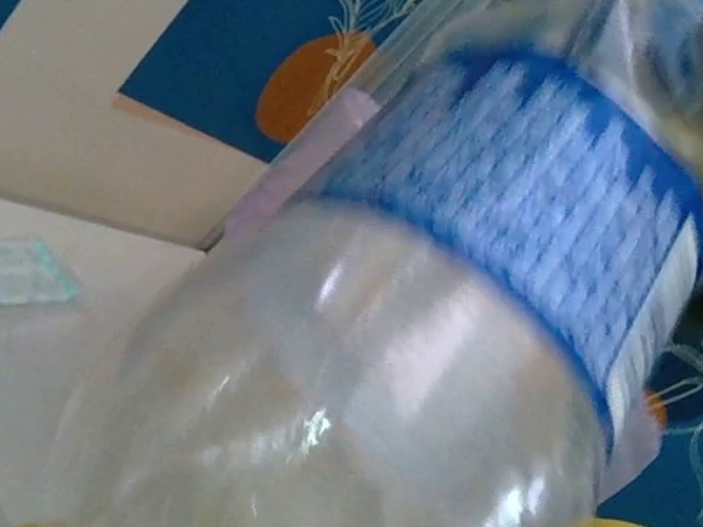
Quick one: the small flat packet at (13, 269) nearer the lens than the surface at (607, 299)? Reply YES or NO.

NO.

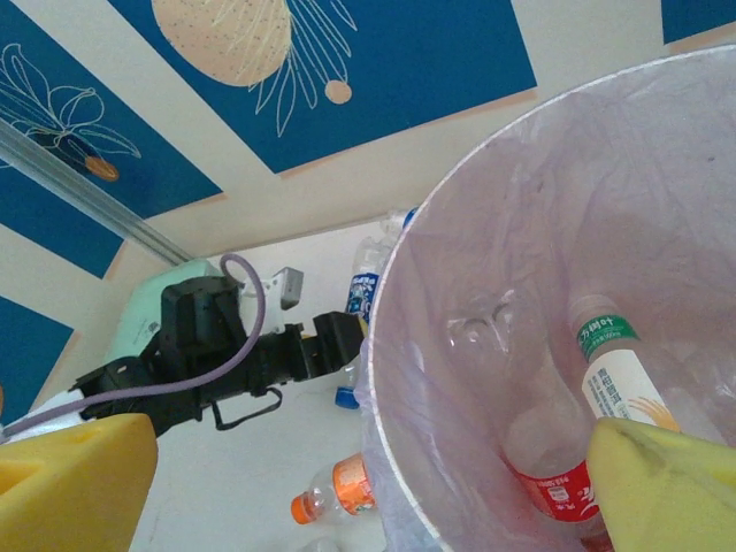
Quick one: the bin at (541, 230) nearer the lens than the surface at (202, 380)? Reply YES or NO.

YES.

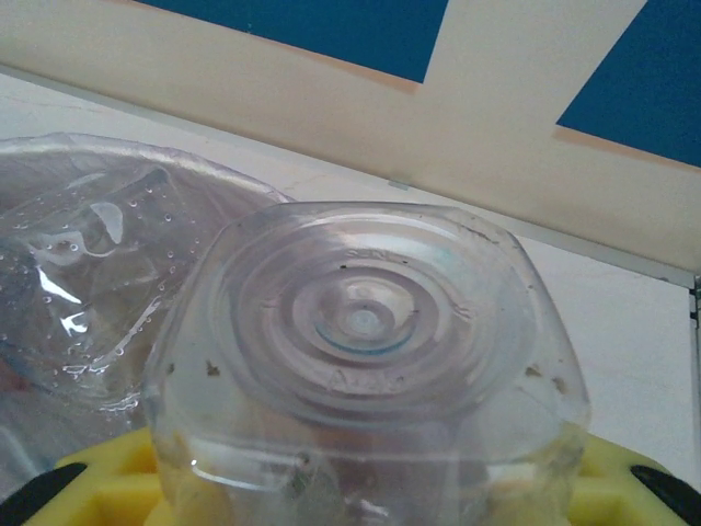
Quick one: the surface at (552, 260) nearer the lens than the surface at (584, 159)? Reply YES or NO.

NO.

